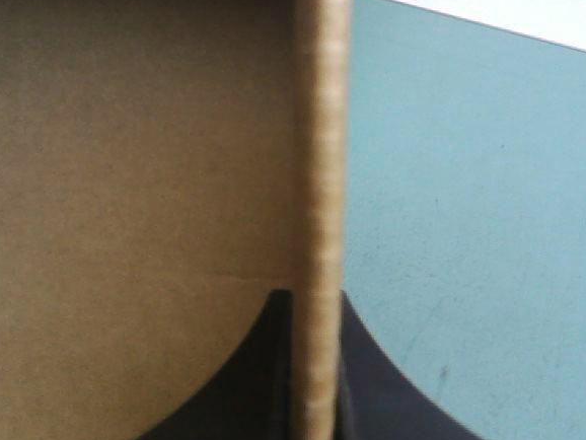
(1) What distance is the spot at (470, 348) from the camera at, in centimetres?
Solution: 41.1
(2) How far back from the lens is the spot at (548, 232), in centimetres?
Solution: 44.4
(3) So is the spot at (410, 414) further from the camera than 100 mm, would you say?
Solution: no
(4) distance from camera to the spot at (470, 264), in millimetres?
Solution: 436
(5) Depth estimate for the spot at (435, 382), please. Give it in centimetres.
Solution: 40.2
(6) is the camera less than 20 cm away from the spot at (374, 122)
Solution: no
